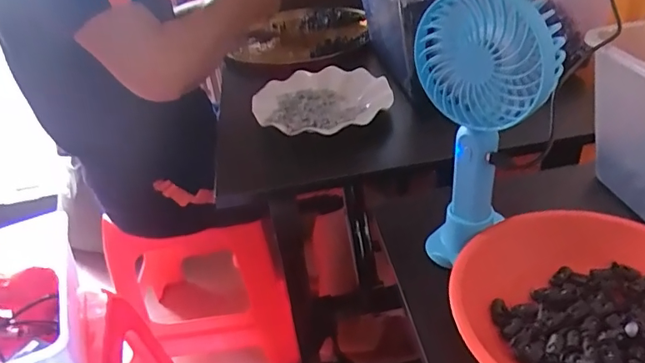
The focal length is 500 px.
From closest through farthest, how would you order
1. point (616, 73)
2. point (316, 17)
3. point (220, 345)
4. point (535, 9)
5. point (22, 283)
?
point (535, 9) → point (616, 73) → point (22, 283) → point (316, 17) → point (220, 345)

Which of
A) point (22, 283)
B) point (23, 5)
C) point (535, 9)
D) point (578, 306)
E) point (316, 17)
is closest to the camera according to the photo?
point (535, 9)

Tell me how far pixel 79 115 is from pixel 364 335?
0.794 m

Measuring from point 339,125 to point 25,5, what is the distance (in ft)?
1.480

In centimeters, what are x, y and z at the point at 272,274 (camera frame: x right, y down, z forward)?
(-11.8, 22.1, 117.9)

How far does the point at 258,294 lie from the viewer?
1.205 m

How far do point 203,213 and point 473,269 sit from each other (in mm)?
632

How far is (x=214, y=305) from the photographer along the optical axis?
1.523 m

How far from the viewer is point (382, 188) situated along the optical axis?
585mm

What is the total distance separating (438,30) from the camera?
374mm

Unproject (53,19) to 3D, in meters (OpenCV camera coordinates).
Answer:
(-0.356, -0.214, 0.659)

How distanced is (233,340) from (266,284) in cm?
14.5

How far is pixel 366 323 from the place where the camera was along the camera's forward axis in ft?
3.944

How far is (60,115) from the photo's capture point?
30.42 inches

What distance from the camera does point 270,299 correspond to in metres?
1.201

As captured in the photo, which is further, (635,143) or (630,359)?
(635,143)

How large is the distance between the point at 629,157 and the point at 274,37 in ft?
2.405

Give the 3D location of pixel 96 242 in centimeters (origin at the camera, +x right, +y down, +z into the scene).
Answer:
(-74.9, 20.1, 164.8)

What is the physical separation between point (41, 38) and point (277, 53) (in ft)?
1.224

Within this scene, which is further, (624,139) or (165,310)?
(165,310)

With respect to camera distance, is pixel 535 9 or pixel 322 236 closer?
pixel 535 9

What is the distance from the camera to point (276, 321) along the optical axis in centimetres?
121.8

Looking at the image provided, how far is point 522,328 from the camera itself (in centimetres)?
35.4
